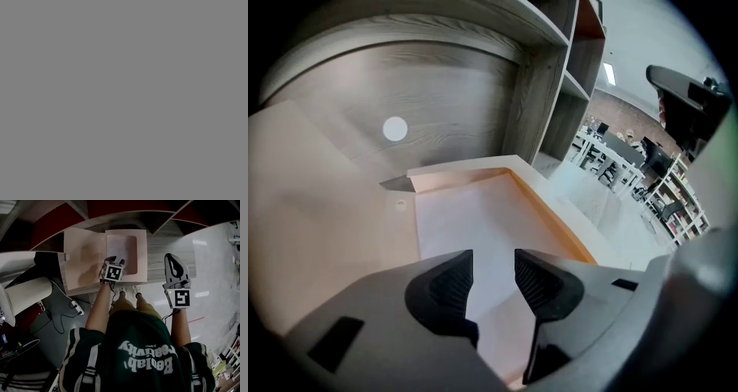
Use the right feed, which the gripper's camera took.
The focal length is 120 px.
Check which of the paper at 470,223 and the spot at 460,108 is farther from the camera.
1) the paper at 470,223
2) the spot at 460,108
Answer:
2
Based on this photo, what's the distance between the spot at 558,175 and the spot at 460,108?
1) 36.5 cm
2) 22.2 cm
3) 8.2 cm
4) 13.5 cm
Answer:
1
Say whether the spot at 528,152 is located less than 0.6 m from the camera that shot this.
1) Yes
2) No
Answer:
1
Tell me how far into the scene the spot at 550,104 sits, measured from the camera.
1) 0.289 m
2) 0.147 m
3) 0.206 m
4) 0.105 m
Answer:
3
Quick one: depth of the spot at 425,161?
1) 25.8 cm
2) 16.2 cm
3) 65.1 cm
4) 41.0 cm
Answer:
1
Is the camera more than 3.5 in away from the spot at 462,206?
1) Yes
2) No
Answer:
1
